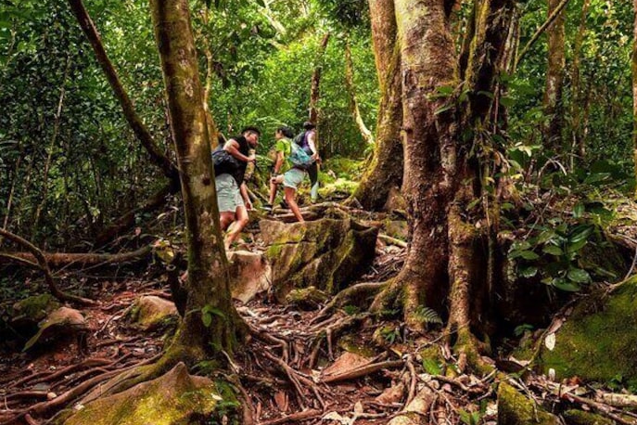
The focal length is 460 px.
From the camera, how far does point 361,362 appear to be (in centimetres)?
386

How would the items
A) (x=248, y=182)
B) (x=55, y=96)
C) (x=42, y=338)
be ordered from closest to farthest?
(x=42, y=338) < (x=55, y=96) < (x=248, y=182)

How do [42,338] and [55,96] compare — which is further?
[55,96]

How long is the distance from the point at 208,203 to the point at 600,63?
30.8 feet

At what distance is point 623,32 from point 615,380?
9116mm

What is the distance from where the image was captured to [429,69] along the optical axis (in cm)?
408

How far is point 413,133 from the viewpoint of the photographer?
4118 millimetres

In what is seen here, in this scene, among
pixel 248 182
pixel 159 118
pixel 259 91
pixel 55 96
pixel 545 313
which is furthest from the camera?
pixel 259 91

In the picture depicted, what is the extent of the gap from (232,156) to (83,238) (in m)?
3.23

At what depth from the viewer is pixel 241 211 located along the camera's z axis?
22.9ft

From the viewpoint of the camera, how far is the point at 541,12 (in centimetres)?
1069

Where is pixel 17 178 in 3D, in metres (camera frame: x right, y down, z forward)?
(-3.79, -0.43, 5.60)

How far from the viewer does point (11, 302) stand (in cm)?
518

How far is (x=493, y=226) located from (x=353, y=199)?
166 inches

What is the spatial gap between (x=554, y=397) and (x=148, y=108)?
7.86 m

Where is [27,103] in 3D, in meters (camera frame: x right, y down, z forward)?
(-3.73, -1.40, 5.68)

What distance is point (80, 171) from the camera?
7.47 metres

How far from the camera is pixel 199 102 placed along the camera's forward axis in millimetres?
3332

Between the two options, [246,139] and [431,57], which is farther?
[246,139]

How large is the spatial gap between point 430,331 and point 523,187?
1.55 metres

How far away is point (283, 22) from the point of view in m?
22.2

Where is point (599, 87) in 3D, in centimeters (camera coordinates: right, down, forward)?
(582, -260, 957)

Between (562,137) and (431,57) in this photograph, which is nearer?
(431,57)
